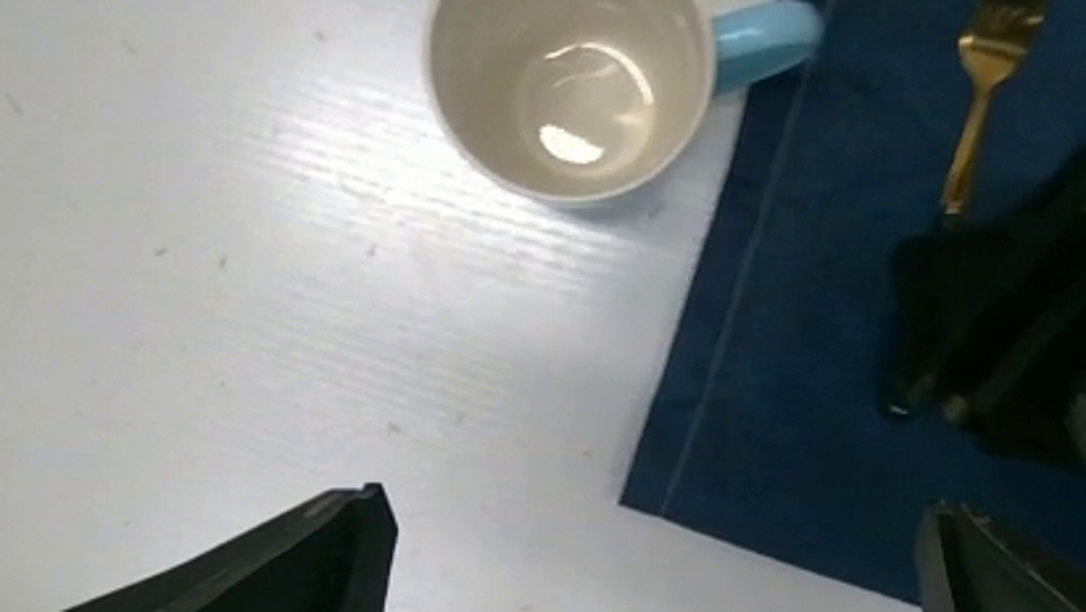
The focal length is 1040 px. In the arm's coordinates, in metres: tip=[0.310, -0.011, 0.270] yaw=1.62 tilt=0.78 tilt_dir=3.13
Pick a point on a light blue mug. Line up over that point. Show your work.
Light blue mug: at (573, 51)
Where the gripper would land: (633, 380)
Gap right in the image ≈ -0.023 m
Gap up in the image ≈ 0.124 m
Image right, in the arm's axes = (cos(yaw), sin(yaw)) = (cos(1.62), sin(1.62)) = (-0.049, 0.999)
Image up, in the arm's axes = (-sin(yaw), cos(yaw)) = (-0.999, -0.049)
Move = gap right * image right + gap up * image up = -0.023 * (-0.049, 0.999) + 0.124 * (-0.999, -0.049) = (-0.123, -0.029) m
Goal = tip + move = (0.310, -0.011) + (-0.123, -0.029) = (0.187, -0.040) m
Distance to move = sqrt((-0.123)^2 + (-0.029)^2) = 0.126 m
Already lined up (within 0.02 m)? 0.126 >= 0.02, so no
